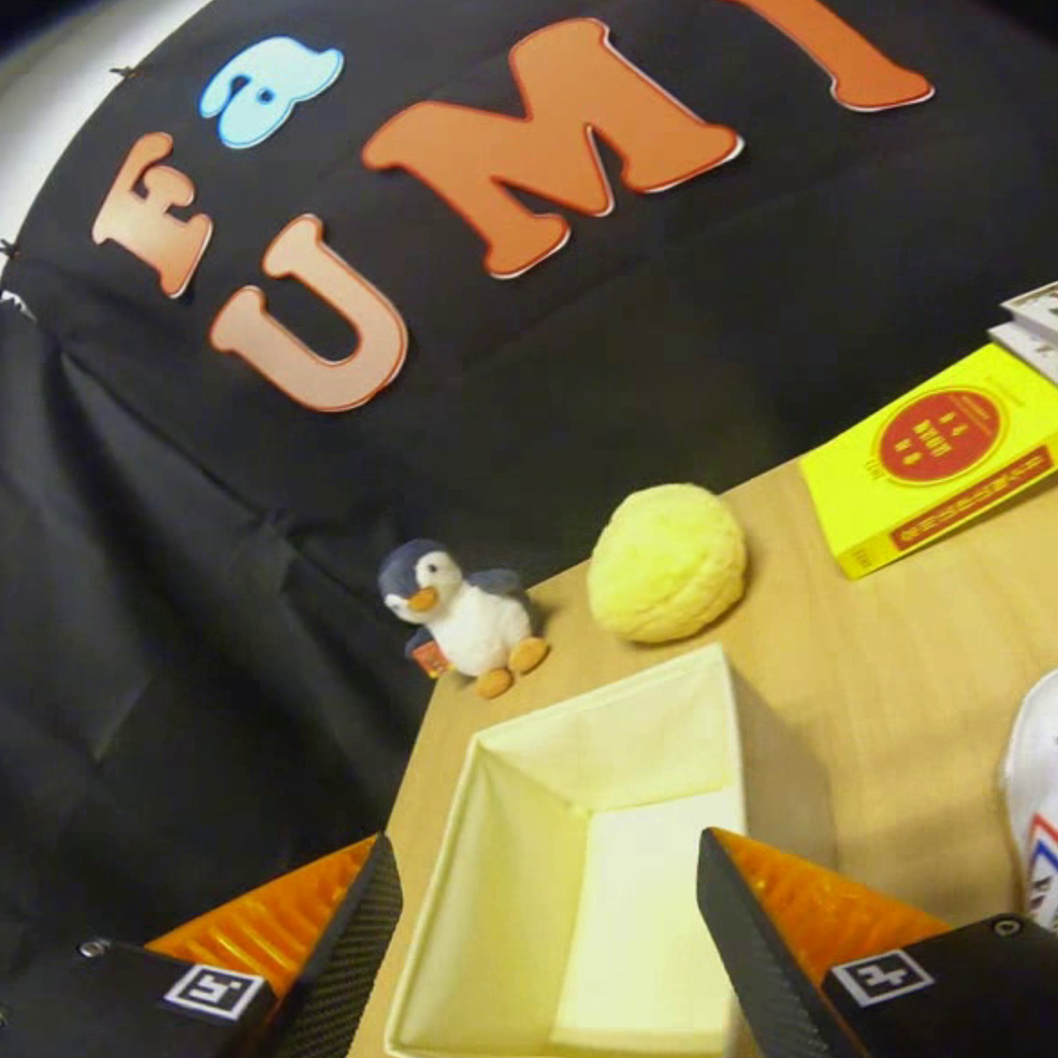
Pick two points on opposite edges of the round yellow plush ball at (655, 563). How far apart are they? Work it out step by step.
Actual size ≈ 14.5 cm
Opposite edges: (591, 563), (744, 563)
Apparent size = 744 − 591 = 153 px
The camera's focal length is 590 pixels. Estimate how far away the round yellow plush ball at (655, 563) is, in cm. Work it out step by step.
Distance from the camera = focal length × actual size / apparent size = 590 × 14.5 / 153 = 55.9 cm
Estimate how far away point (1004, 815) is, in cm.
24.7
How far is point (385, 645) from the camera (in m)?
1.155
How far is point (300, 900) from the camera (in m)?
0.104
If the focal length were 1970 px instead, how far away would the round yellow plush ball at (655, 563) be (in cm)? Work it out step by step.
Distance from the camera = focal length × actual size / apparent size = 1970 × 14.5 / 153 = 186.7 cm
